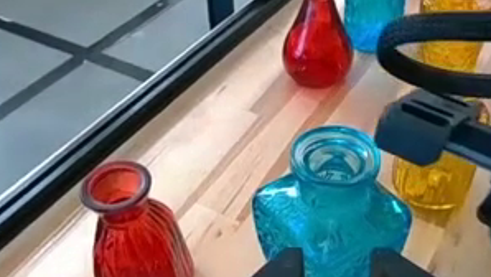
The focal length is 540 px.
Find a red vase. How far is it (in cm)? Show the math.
Pixel: (135, 256)
Edge pixels: (92, 254), (183, 239)
Size in pixels = sqrt((183 - 92)**2 + (254 - 239)**2) = 92 px
Actual size ~ 5.2 cm
Distance from the camera = focal length * actual size / size in pixels = 540 * 5.2 / 92 = 30.5 cm
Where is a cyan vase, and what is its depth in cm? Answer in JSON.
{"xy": [332, 215], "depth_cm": 27.1}
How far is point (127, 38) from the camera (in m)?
2.225
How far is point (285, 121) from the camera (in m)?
0.489
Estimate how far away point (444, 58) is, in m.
0.524
